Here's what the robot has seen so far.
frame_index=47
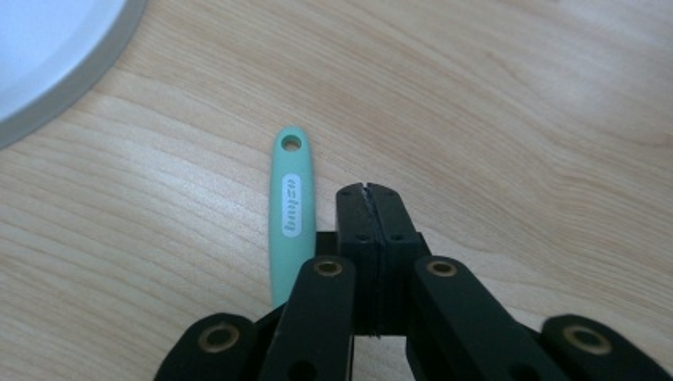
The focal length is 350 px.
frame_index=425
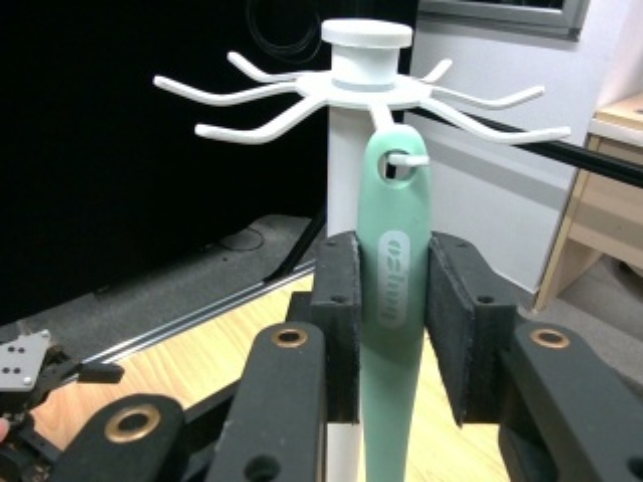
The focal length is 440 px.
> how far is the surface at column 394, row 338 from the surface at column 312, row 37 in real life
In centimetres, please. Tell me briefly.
Roughly 161.3 centimeters.
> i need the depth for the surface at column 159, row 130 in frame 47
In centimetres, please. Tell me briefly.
Roughly 14.2 centimeters.
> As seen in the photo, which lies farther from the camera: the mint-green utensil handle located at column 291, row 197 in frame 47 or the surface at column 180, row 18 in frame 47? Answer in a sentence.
The surface at column 180, row 18 in frame 47 is further away.
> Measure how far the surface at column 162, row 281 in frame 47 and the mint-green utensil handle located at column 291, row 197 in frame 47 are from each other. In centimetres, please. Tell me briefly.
Straight line: 5.5 centimeters.
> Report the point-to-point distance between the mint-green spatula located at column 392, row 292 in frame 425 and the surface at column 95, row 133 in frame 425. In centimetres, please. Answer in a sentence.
I'd say 141.7 centimeters.
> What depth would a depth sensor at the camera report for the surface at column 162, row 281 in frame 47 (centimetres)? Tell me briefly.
12.4 centimeters from the camera.
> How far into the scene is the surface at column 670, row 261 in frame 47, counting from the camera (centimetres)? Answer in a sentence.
It's about 14.5 centimeters away.
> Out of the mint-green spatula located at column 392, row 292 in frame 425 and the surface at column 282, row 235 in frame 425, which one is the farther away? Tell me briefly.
Farther: the surface at column 282, row 235 in frame 425
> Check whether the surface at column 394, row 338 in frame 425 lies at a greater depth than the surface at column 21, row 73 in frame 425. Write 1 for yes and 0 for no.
0
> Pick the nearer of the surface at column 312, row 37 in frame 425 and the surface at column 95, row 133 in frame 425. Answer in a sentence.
It looks like the surface at column 95, row 133 in frame 425 is nearer.
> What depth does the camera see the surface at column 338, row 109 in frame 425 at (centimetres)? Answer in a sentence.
It's about 14.3 centimeters away.
